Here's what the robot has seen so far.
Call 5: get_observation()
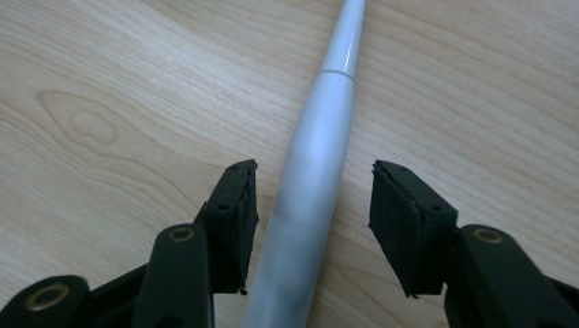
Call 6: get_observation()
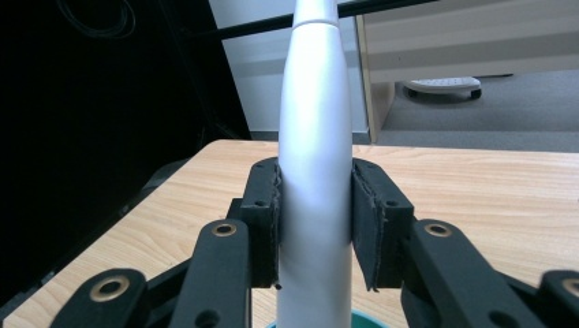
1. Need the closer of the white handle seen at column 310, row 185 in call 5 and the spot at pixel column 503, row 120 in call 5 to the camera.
The white handle seen at column 310, row 185 in call 5.
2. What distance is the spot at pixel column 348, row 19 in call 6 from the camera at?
Approximately 1.206 metres.
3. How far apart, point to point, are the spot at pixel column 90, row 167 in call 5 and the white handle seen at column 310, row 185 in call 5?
Approximately 0.107 metres.
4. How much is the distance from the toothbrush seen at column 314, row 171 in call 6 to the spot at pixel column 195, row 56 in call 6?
Approximately 1.408 metres.
